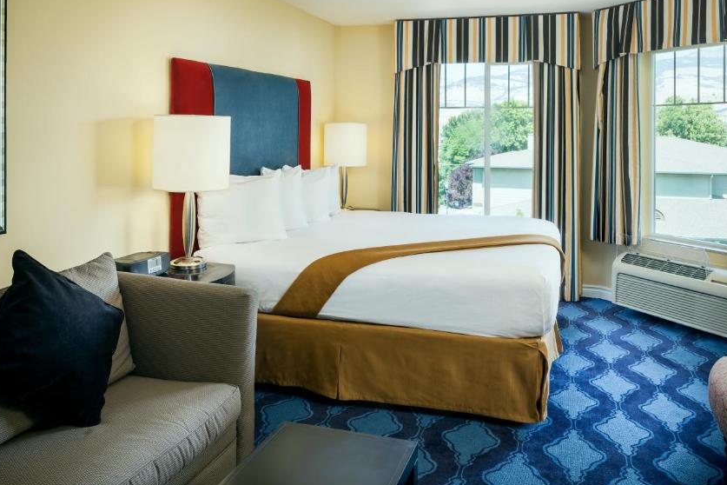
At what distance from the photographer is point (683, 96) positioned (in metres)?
4.51

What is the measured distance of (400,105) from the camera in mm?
5510

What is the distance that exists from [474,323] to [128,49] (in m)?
2.30

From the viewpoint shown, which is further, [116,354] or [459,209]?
[459,209]

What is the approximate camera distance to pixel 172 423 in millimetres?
1896

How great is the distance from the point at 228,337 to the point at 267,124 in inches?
98.9

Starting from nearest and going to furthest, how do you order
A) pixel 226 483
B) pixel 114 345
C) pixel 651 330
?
pixel 226 483 < pixel 114 345 < pixel 651 330

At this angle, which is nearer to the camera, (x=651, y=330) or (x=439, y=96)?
(x=651, y=330)

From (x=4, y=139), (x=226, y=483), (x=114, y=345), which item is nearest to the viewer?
(x=226, y=483)

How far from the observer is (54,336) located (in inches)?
73.3

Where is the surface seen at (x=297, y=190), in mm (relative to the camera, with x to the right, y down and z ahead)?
(-452, -357, 4159)

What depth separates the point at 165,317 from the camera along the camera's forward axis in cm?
232

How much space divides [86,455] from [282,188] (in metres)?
2.56

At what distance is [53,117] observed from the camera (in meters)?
2.81

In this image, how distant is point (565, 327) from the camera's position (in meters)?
4.36

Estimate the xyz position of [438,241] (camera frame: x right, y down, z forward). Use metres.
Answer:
(0.44, -0.01, 3.49)

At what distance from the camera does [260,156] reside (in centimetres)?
436

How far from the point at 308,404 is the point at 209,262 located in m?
0.92

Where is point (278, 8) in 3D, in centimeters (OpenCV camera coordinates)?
(-66, -182, 466)

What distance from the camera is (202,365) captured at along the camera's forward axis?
2241 millimetres

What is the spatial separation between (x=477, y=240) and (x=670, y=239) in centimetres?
221

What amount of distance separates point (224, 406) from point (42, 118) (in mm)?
1610

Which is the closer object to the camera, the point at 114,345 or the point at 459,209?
the point at 114,345
